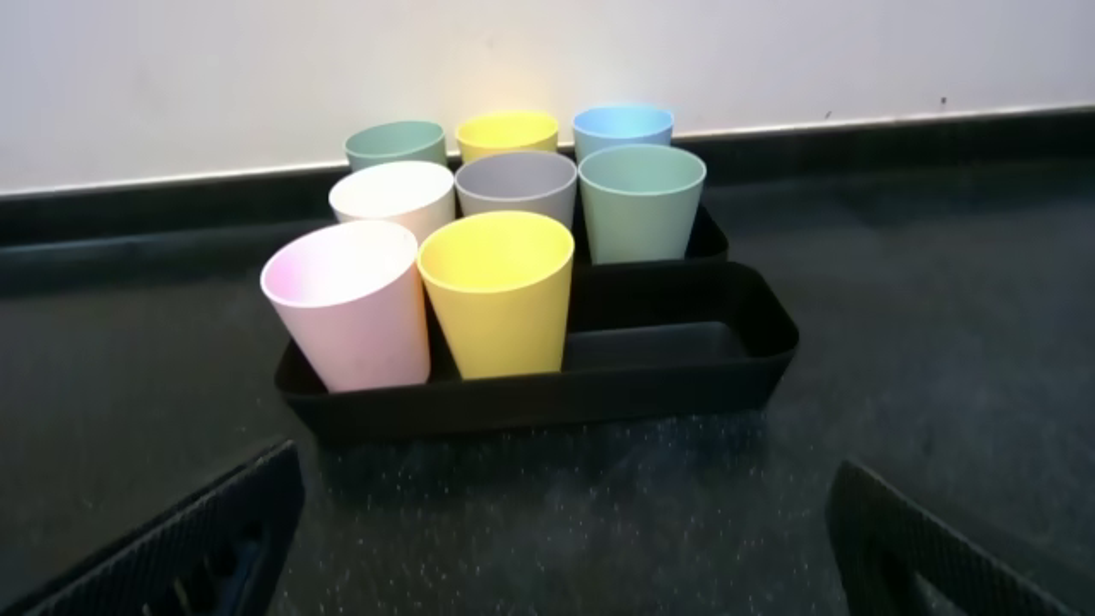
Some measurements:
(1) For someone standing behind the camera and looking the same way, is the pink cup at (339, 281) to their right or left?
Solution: left
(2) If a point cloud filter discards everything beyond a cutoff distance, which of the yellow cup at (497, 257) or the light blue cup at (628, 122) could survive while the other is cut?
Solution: the yellow cup
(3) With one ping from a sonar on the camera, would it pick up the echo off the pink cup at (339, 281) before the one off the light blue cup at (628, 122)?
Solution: yes
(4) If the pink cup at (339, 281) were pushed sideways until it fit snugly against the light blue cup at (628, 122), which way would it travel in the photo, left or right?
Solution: right
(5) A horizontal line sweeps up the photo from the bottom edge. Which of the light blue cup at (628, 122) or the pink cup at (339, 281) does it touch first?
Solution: the pink cup
